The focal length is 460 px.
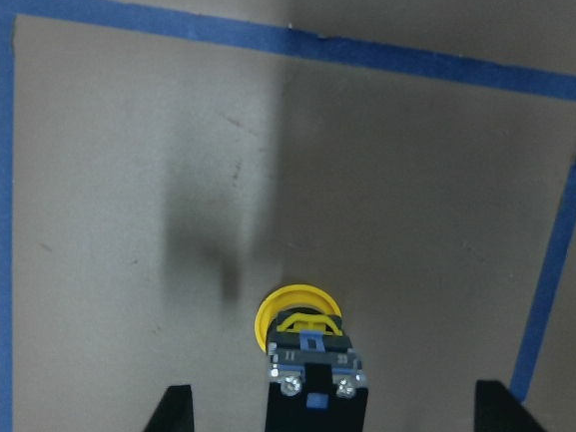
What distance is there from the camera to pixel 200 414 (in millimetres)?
218

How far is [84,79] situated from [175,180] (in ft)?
0.170

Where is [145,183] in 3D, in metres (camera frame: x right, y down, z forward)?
(-0.059, -0.014, 0.194)

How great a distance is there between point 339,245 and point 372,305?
0.033 metres

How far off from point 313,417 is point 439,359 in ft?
0.342

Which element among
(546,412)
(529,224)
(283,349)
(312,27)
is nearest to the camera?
(283,349)

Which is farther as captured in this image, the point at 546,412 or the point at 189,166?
the point at 546,412

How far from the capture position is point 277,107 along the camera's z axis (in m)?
0.189

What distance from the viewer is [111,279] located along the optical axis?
20.2 centimetres

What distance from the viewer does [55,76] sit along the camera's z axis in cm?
18.3

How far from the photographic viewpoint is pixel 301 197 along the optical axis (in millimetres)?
198

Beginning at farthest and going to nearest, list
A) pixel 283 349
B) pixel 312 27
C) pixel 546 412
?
pixel 546 412 > pixel 312 27 > pixel 283 349

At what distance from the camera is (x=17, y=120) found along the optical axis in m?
0.186

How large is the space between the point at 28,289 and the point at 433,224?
0.586ft

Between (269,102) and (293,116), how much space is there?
1.2cm

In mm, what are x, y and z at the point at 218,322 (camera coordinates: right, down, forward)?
(-32, 48, 208)

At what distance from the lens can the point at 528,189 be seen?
200mm

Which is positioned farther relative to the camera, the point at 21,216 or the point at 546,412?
the point at 546,412

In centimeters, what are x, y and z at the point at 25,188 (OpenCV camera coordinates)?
(-10.8, -1.1, 19.2)

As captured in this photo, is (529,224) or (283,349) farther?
(529,224)

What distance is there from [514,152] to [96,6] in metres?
0.178

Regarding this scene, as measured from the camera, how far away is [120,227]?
19.7 cm

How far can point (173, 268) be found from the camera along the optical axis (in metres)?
0.202
